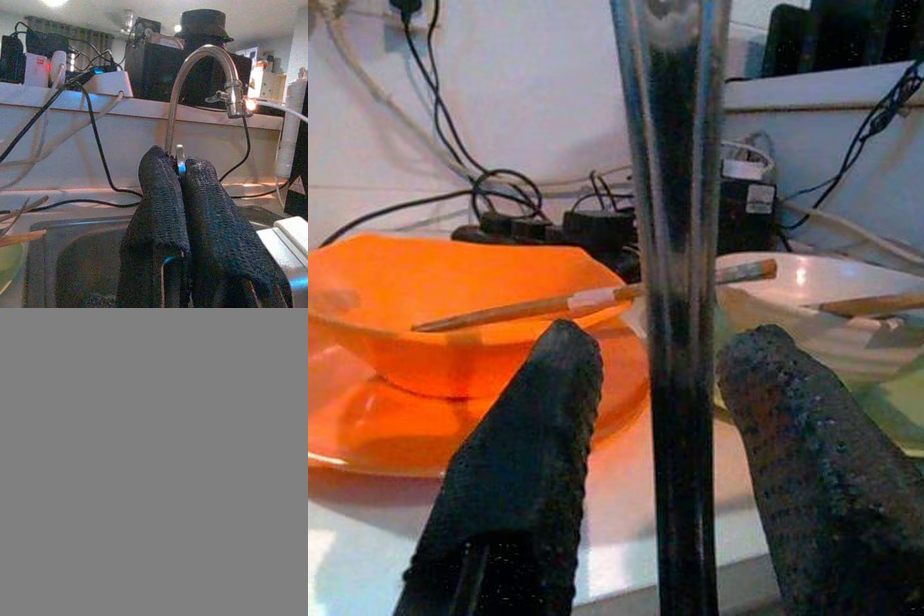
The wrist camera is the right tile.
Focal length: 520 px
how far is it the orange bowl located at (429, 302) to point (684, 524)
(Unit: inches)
11.7 in
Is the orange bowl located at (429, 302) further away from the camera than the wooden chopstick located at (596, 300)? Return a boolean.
true
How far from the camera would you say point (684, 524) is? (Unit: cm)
7.1 cm
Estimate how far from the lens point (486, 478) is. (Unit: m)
0.064 m
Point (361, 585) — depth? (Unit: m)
0.171 m
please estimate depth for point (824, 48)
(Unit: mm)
632 mm
